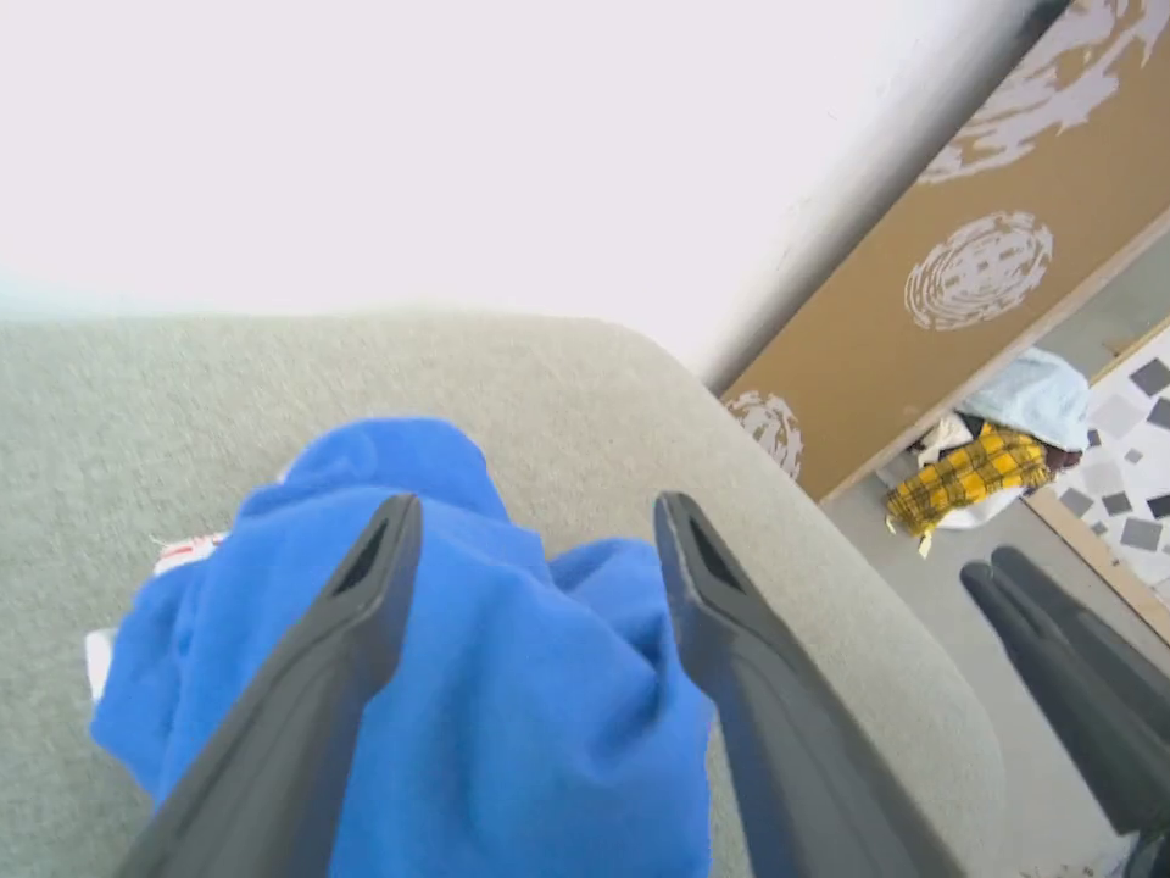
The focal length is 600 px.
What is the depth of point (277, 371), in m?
0.315
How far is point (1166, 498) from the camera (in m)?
1.557
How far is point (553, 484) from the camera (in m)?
0.347
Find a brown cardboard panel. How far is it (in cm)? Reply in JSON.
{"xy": [1015, 245], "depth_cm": 72.8}
